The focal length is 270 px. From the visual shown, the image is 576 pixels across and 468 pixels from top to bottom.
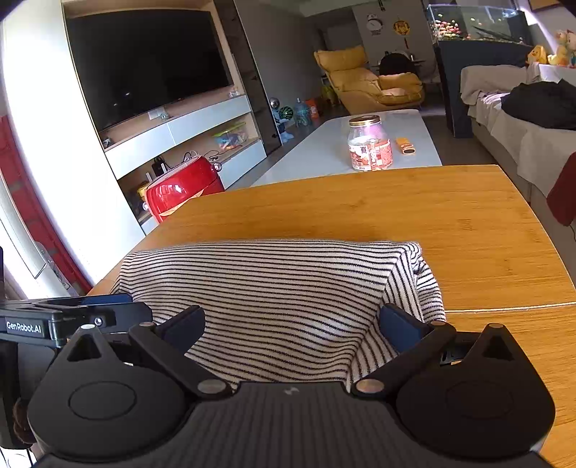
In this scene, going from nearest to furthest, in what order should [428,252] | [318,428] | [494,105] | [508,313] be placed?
[318,428], [508,313], [428,252], [494,105]

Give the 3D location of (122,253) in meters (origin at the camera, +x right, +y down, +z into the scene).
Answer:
(-1.135, 0.021, 1.510)

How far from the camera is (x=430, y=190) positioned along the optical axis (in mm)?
313

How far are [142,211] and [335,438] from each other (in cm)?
211.7

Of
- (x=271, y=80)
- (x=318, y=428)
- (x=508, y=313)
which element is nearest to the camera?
(x=318, y=428)

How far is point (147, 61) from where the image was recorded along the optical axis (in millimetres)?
1542

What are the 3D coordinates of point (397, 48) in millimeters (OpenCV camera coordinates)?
(1876, -3647, 3530)

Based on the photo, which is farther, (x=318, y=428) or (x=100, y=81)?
(x=100, y=81)

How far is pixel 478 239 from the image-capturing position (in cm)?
21.2

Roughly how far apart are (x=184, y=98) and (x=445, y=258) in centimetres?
248.8

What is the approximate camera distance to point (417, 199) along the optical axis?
0.998 ft

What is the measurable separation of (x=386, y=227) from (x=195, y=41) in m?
2.827

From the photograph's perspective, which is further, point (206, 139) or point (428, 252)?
point (206, 139)

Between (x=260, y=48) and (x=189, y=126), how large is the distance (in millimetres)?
1922

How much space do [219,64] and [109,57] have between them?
4.155 feet

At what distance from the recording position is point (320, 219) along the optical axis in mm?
331

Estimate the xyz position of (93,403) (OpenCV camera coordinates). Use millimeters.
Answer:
(-46, 35, 41)

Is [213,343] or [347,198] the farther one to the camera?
[347,198]

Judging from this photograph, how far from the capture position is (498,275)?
0.563 ft

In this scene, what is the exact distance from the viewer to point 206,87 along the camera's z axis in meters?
2.157

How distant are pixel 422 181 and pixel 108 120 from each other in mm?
2013

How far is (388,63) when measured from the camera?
288.1 cm

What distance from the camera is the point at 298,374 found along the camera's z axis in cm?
14.2
